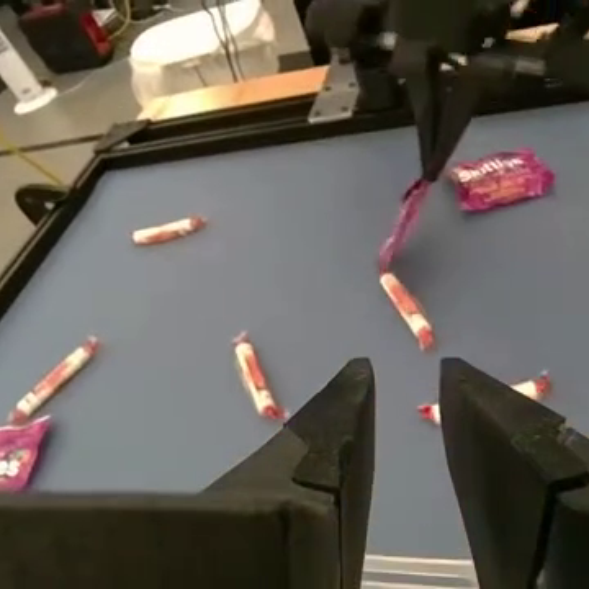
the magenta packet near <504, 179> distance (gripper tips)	15.0 in.
